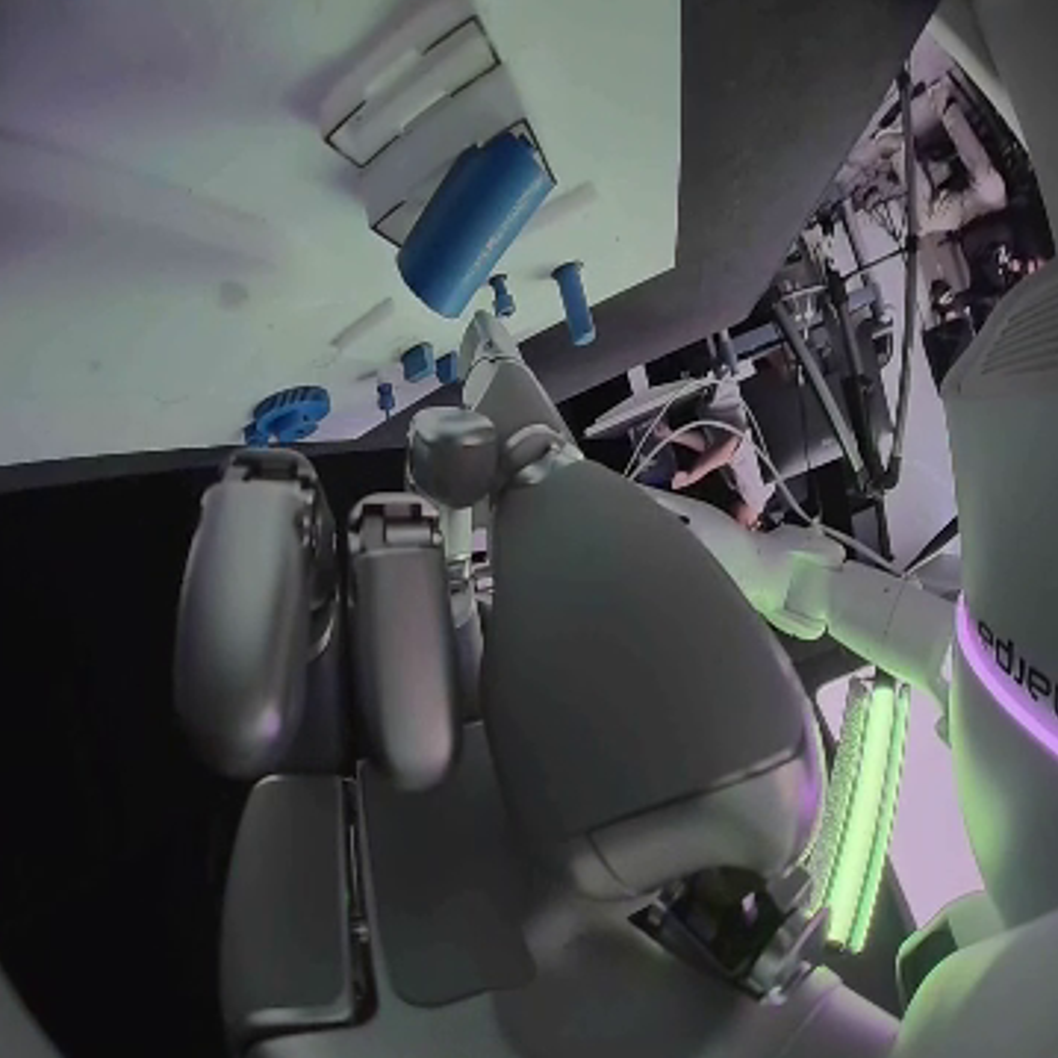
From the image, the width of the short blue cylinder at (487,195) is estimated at 1.2 inches.
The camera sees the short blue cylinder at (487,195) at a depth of 4.7 inches.
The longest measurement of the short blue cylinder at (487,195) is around 2.3 inches.
